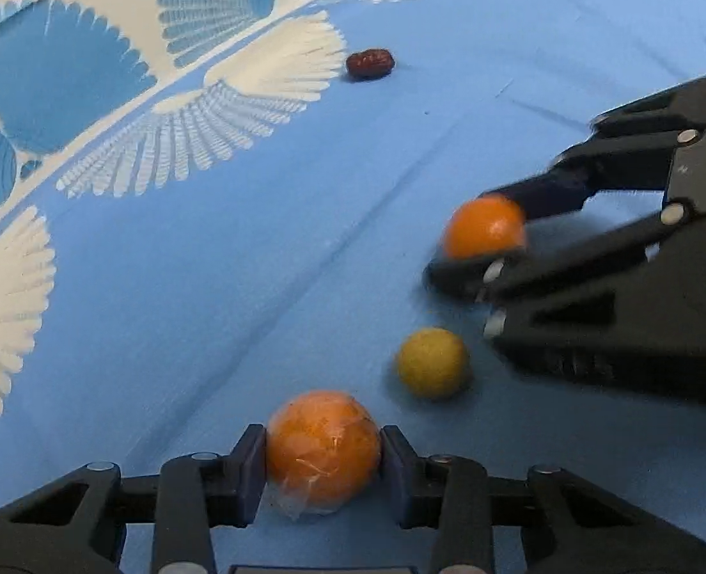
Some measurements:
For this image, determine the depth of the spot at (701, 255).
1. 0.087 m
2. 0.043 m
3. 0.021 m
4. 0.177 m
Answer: 1. 0.087 m
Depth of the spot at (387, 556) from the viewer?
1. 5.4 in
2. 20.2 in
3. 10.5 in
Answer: 1. 5.4 in
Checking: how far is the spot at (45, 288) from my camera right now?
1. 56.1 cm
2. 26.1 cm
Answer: 2. 26.1 cm
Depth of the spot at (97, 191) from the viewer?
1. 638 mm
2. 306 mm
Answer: 2. 306 mm
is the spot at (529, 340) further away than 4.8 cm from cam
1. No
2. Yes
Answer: 2. Yes
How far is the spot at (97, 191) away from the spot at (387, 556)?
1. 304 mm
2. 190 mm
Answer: 1. 304 mm
